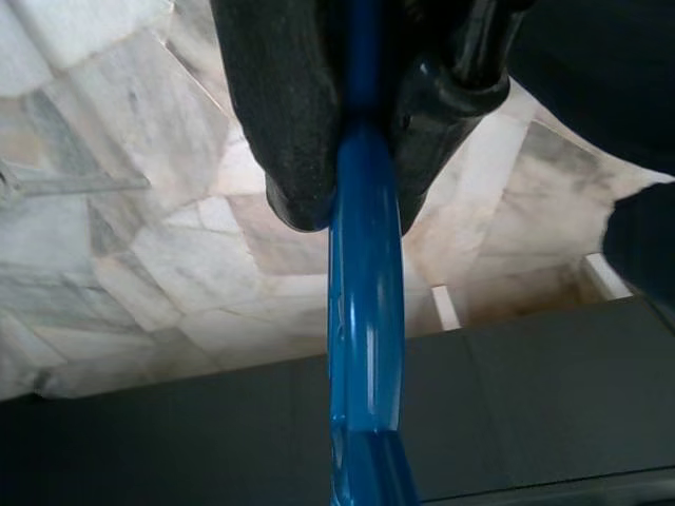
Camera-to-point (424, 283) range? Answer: 1118 mm.
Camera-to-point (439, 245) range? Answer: 1033 mm.
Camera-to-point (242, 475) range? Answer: 815 mm.
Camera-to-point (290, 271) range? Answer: 1060 mm.
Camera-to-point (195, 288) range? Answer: 1085 mm.
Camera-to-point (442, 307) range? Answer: 1176 mm.
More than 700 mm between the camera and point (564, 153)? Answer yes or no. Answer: Yes.
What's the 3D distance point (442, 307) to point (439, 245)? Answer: 225 mm.
